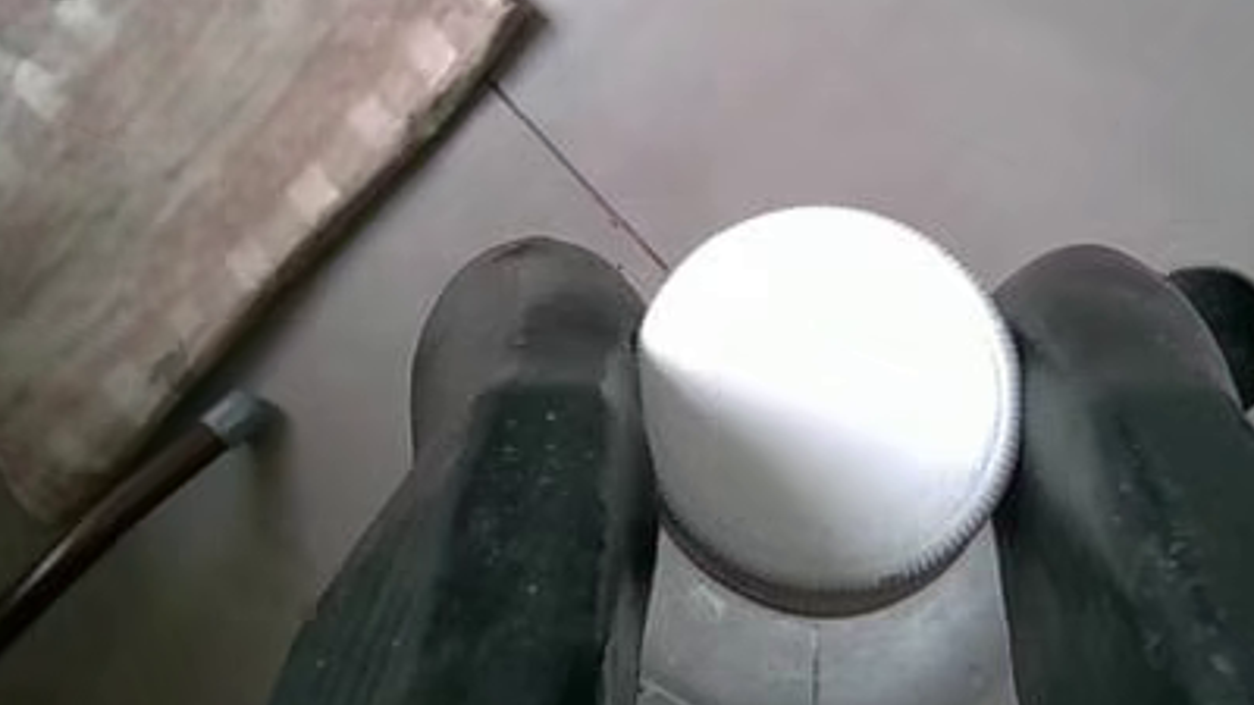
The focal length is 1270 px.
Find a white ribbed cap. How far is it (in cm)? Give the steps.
Location: (826, 361)
Opposite edges: (800, 208), (866, 607)
Span in the image = sqrt((866 - 800)**2 + (607 - 208)**2) = 404 px
True span ~ 2.8 cm
Depth = focal length * true span / span in the image = 1270 * 2.8 / 404 = 8.8 cm
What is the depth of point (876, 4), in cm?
63.9
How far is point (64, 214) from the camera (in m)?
0.730
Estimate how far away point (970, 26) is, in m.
0.631
